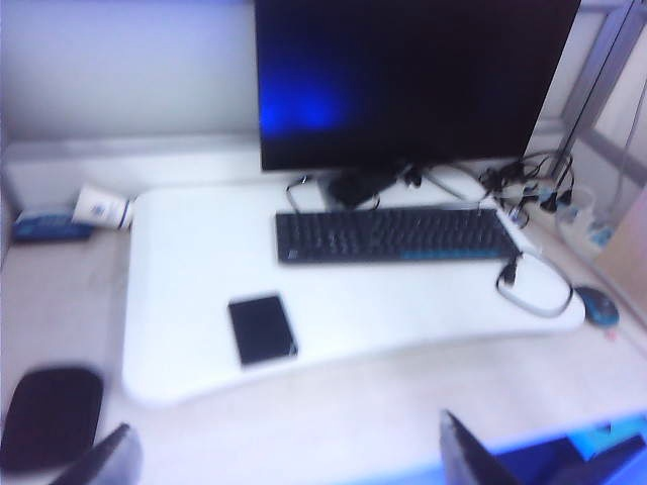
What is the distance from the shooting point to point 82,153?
84.1cm

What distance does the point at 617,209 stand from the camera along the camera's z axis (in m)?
0.96

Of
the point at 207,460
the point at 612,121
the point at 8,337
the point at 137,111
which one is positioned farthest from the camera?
the point at 612,121

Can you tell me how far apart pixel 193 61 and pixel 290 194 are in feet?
0.98

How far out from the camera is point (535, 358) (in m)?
0.76

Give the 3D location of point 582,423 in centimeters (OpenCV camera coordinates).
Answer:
(36.9, 26.6, 67.9)

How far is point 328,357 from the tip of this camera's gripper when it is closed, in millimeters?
576

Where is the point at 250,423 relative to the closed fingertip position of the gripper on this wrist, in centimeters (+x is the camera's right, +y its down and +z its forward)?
(-10.3, 20.9, 53.6)

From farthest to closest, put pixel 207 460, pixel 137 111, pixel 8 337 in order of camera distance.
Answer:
1. pixel 137 111
2. pixel 8 337
3. pixel 207 460

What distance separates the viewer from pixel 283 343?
2.137 feet

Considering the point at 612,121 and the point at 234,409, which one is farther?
the point at 612,121

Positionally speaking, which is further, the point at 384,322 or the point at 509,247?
the point at 509,247

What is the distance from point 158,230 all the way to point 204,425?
361mm

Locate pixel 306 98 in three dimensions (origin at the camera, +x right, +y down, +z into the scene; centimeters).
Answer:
(-4.3, -24.5, 77.4)

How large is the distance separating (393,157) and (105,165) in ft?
1.79

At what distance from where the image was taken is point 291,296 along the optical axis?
734 millimetres

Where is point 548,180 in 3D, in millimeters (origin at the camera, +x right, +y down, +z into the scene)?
(499, -147, 1064)

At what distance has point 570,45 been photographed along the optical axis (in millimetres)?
948

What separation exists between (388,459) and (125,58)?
746mm

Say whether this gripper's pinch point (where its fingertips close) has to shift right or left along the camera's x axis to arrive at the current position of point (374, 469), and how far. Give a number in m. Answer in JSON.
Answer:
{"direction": "right", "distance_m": 0.065}

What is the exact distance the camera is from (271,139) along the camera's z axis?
0.81 meters

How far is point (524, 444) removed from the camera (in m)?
0.66

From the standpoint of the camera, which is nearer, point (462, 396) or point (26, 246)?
point (462, 396)

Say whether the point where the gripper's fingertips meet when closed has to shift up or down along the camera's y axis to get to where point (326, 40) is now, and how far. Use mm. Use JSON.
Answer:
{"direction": "up", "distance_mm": 354}

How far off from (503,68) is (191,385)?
2.352ft

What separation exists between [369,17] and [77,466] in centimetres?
74.1

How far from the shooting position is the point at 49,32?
71.6 cm
